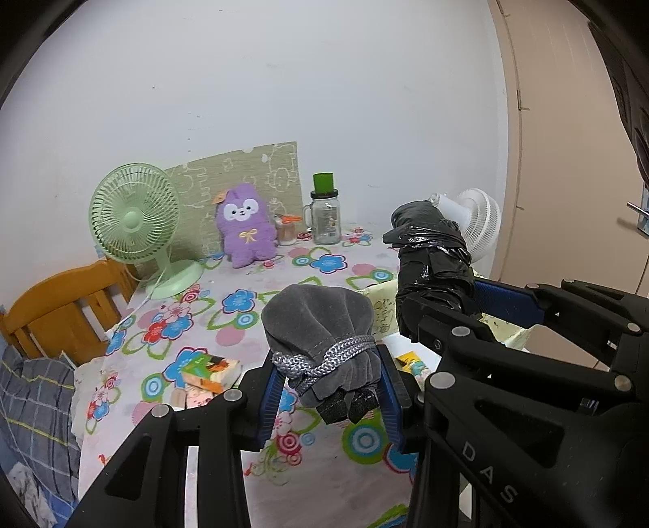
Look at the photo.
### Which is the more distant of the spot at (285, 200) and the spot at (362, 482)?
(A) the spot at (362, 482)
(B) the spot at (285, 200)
(B) the spot at (285, 200)

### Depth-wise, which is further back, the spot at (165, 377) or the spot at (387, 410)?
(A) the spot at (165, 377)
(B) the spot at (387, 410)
(A) the spot at (165, 377)

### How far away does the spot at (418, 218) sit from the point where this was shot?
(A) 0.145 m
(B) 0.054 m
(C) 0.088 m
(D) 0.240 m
(A) 0.145 m

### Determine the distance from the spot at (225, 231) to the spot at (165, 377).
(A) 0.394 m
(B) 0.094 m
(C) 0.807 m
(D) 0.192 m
(A) 0.394 m

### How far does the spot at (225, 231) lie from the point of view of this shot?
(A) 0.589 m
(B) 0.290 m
(A) 0.589 m

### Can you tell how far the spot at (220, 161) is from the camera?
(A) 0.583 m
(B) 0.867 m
(A) 0.583 m

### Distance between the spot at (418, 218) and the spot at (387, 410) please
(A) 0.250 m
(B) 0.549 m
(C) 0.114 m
(C) 0.114 m

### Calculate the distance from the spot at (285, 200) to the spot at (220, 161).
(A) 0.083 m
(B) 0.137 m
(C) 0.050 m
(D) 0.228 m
(D) 0.228 m

